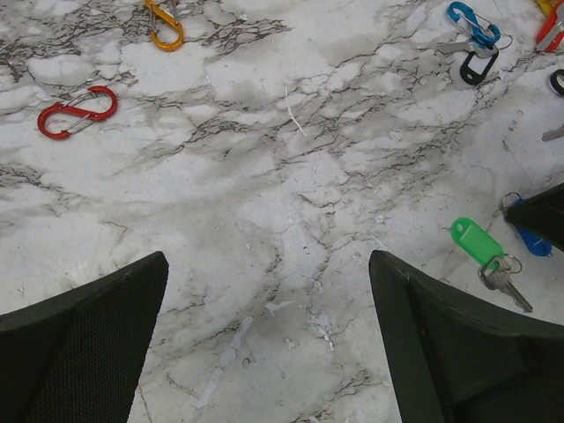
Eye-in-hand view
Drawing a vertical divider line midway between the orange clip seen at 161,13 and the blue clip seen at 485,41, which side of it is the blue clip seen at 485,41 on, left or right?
right
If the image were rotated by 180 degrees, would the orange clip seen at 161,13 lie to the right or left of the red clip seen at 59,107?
left
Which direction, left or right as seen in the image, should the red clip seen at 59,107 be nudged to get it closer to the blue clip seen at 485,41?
right
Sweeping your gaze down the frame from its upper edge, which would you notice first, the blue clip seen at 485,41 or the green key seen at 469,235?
the blue clip
